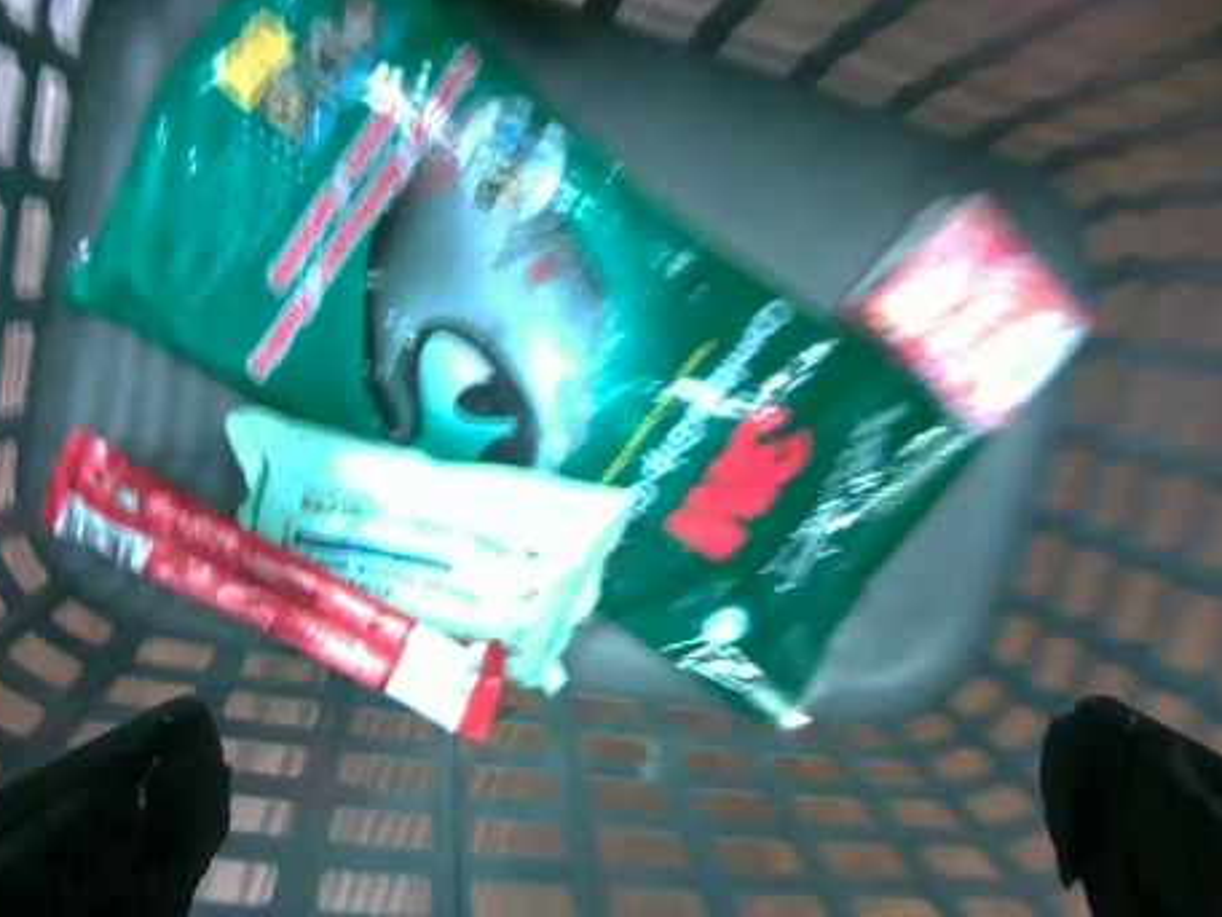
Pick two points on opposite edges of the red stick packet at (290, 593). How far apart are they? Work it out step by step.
Real size ≈ 15.4 cm
Edge pixels: (54, 475), (499, 698)
Apparent size = sqrt((499 - 54)^2 + (698 - 475)^2) = 498 px
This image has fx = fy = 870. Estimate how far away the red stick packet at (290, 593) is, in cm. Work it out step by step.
Distance = focal length * real size / apparent size = 870 * 15.4 / 498 = 26.9 cm
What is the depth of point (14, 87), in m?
0.223
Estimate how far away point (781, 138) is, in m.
0.305
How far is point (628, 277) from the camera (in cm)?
28.0
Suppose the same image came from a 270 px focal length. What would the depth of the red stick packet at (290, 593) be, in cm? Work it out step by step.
Distance = focal length * real size / apparent size = 270 * 15.4 / 498 = 8.3 cm
